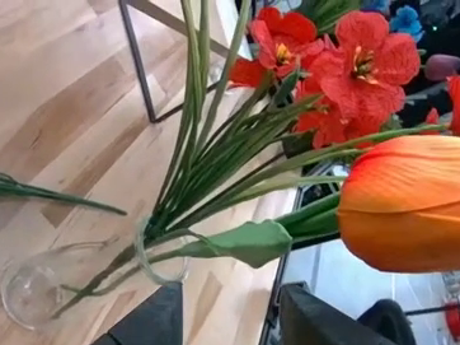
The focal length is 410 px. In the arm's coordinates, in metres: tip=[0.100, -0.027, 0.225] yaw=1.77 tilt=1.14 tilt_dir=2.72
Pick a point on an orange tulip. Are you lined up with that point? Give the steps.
Orange tulip: at (450, 204)
Spot straight below the gripper: (236, 304)
Offset right in the image ≈ -0.004 m
Offset up in the image ≈ 0.008 m
Image right, in the arm's axes = (cos(yaw), sin(yaw)) = (cos(1.77), sin(1.77)) = (-0.198, 0.980)
Image up, in the arm's axes = (-sin(yaw), cos(yaw)) = (-0.980, -0.198)
Move = offset right × image right + offset up × image up = -0.004 × (-0.198, 0.980) + 0.008 × (-0.980, -0.198) = (-0.007, -0.006) m
Goal = tip + move = (0.100, -0.027) + (-0.007, -0.006) = (0.093, -0.033) m
Length of the move = √((-0.007)² + (-0.006)²) = 0.009 m
Lined up (within 0.02 m)? 0.009 < 0.02, so yes
